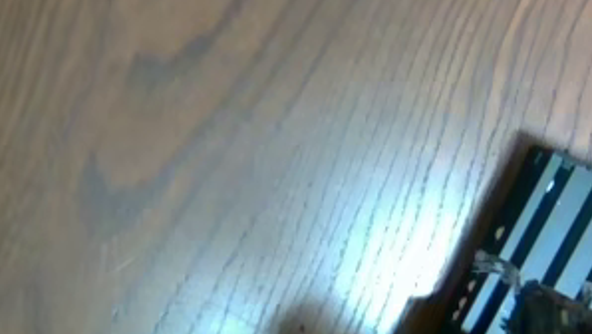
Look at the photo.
How far back from the lens is the spot at pixel <398, 225>? Answer in cm.
36.4
How far does the camera sit from the spot at pixel <382, 58>? Answer in cm.
34.5
How far is the spot at pixel <251, 183> from me, looking through this camera? Answer in cm.
34.4
